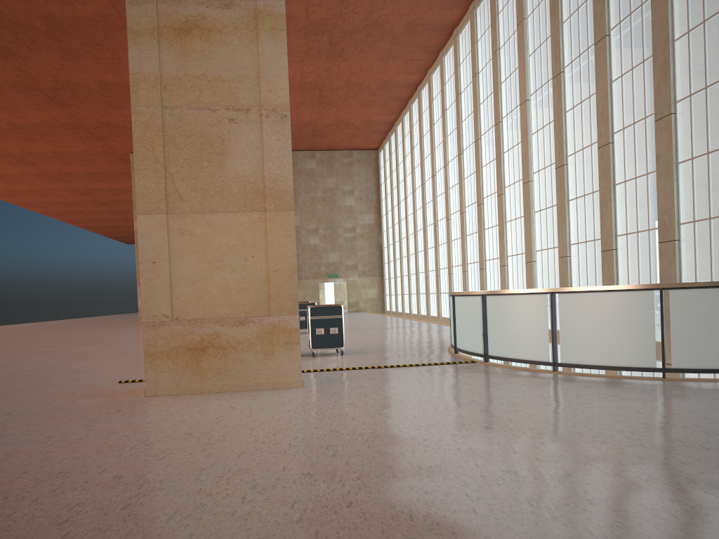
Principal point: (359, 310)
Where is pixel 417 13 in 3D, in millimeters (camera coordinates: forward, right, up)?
(34621, 3228, 16530)

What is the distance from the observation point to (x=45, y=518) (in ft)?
17.3

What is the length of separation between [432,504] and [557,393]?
19.3 ft

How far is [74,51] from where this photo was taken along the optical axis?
3775 centimetres

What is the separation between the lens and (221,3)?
1210 cm

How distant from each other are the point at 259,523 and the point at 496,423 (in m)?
4.24

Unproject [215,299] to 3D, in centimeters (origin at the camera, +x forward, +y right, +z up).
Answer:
(1219, -283, 21)

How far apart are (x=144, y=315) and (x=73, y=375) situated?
225 inches

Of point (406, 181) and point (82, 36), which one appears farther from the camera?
point (406, 181)

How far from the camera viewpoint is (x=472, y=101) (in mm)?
34674

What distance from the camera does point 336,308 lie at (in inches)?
733

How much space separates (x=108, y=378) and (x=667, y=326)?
15.3 metres

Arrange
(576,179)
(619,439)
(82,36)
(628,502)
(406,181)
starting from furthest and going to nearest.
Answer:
1. (406,181)
2. (82,36)
3. (576,179)
4. (619,439)
5. (628,502)

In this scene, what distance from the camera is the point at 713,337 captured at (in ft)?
36.2

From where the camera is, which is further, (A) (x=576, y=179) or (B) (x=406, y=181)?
(B) (x=406, y=181)

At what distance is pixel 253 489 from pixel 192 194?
25.3 feet

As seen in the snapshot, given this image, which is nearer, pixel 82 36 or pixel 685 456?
pixel 685 456

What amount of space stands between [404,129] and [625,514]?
2008 inches

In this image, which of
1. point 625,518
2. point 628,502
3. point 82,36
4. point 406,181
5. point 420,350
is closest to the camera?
point 625,518

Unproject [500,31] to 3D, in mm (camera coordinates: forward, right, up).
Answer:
(29975, 6826, 13465)

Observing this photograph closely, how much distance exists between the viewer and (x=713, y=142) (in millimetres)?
15815

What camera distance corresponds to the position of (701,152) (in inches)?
640

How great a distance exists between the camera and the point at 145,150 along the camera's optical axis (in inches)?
470
